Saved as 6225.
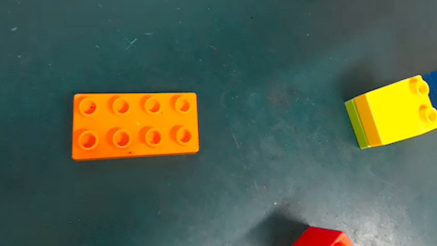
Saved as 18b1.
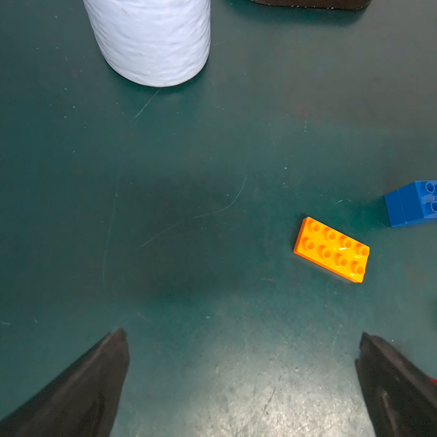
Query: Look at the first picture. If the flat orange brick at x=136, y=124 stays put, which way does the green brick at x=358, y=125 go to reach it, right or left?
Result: Left
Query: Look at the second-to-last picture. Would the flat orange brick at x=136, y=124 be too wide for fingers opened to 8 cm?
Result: No
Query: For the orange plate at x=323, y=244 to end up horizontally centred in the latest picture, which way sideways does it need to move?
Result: Left
